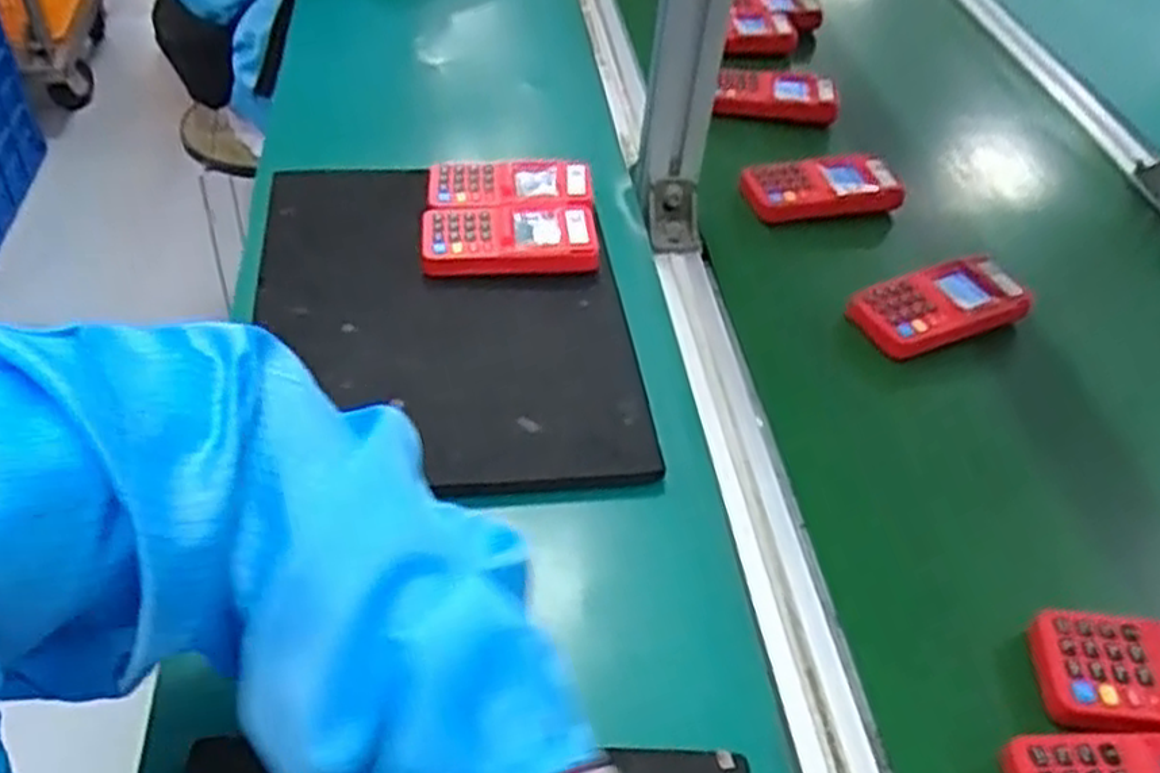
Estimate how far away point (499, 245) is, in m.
0.660
